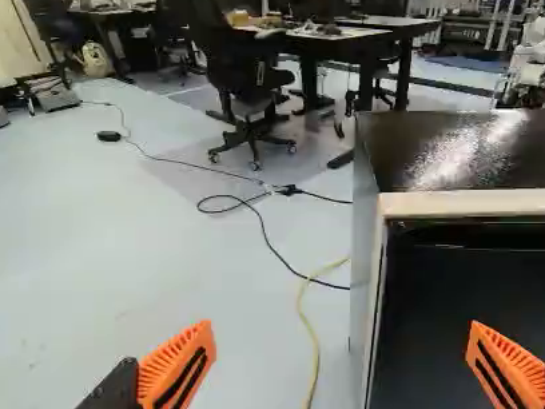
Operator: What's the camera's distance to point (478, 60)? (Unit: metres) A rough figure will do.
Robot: 4.81 metres.
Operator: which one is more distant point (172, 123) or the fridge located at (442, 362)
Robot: The more distant is point (172, 123).
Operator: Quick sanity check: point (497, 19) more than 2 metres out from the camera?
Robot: yep
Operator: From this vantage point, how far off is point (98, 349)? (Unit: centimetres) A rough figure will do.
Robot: Maybe 120 centimetres.
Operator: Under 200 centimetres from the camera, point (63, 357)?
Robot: yep
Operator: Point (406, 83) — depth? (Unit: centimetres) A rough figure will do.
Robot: It's about 252 centimetres away.
